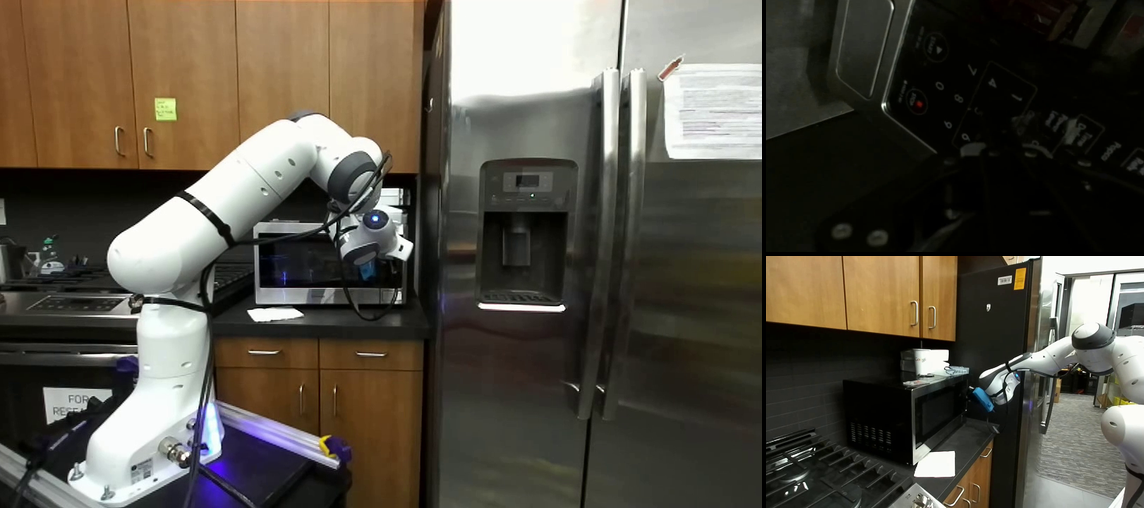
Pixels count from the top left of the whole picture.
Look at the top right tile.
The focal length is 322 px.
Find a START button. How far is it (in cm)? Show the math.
Location: (936, 47)
Endpoints: (933, 32), (938, 62)
Span in pixels = sqrt((938 - 933)**2 + (62 - 32)**2) = 30 px
Physical span ~ 1.7 cm
Depth = focal length * physical span / span in pixels = 322 * 1.7 / 30 = 18.2 cm
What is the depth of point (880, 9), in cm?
19.9
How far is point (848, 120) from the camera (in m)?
0.339
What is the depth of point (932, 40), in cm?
18.6
